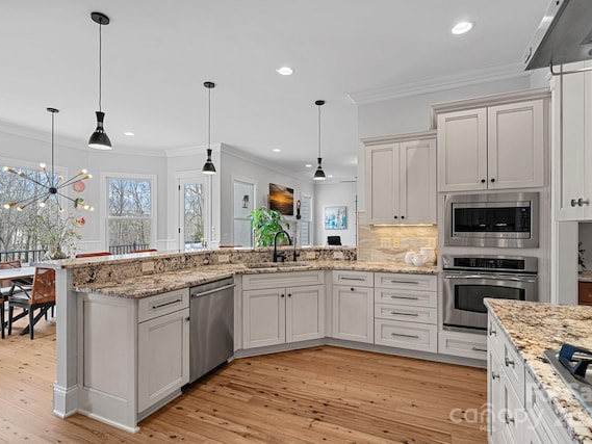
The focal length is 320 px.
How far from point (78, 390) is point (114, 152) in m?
5.43

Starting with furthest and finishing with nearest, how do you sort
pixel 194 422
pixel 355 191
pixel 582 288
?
pixel 355 191, pixel 582 288, pixel 194 422

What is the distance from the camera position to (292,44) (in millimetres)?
2860

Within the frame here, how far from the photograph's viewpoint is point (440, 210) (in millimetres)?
3112

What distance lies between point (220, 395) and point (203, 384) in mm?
265

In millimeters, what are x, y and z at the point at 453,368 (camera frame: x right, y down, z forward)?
(1469, 1371, 2978)

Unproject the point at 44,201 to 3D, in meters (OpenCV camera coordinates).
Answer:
(-4.15, -0.34, 5.36)

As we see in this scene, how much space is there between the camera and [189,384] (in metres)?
2.69

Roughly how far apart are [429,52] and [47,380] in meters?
4.51

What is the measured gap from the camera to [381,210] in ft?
11.8

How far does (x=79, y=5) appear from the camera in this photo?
2345mm

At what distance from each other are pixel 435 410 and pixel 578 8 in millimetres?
2432

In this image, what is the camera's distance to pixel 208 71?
3376mm

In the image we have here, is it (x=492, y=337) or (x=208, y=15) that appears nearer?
(x=492, y=337)

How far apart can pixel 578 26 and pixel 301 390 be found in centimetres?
267

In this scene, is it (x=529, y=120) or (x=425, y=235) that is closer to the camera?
(x=529, y=120)

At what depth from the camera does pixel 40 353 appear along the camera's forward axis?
3408mm

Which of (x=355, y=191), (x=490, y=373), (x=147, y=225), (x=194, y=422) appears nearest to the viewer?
(x=490, y=373)

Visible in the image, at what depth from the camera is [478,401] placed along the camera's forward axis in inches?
94.3

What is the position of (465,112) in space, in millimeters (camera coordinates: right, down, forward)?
(1577, -1014, 2961)

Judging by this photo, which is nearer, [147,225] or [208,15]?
[208,15]

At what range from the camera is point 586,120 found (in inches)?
52.9

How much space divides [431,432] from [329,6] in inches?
119
